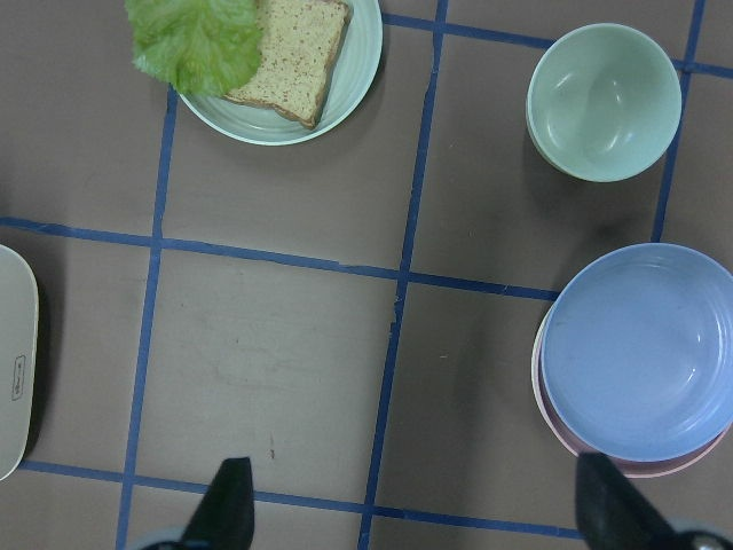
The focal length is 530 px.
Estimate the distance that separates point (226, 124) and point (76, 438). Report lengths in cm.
35 centimeters.
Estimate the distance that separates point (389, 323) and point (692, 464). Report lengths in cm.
34 centimeters.
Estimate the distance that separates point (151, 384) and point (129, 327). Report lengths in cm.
6 centimeters.
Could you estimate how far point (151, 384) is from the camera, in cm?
53 centimeters.
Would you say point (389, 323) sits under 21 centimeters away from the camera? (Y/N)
N.
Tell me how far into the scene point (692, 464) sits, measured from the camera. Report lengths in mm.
542 millimeters.
